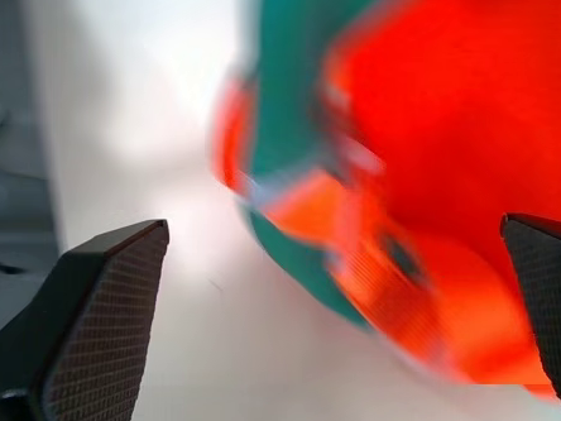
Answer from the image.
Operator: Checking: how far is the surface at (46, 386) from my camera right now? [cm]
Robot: approximately 5.9 centimeters
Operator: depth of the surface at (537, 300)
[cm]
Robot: approximately 9.0 centimeters
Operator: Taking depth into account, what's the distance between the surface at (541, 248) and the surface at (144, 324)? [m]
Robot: approximately 0.072 meters
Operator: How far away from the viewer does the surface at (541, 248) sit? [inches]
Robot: approximately 3.5 inches
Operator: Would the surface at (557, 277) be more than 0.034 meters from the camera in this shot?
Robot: yes
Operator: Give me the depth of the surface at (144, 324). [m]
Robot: approximately 0.089 meters
